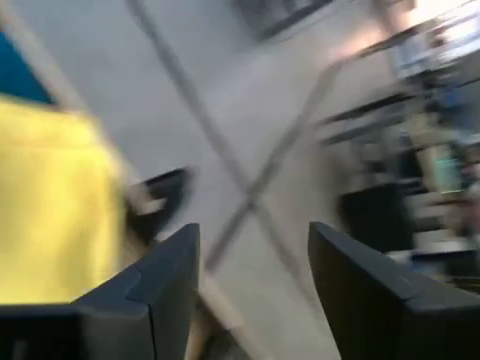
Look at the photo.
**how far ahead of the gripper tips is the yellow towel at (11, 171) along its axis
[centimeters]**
6.3 centimeters

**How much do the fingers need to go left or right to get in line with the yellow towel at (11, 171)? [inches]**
left 4.8 inches

